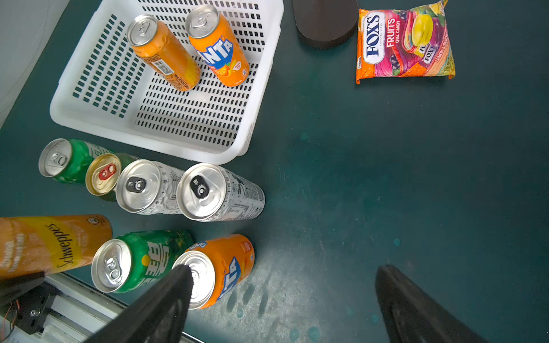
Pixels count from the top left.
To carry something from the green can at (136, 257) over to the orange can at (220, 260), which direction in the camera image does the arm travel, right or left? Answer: right
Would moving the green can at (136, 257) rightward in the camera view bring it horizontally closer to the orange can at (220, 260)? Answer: yes
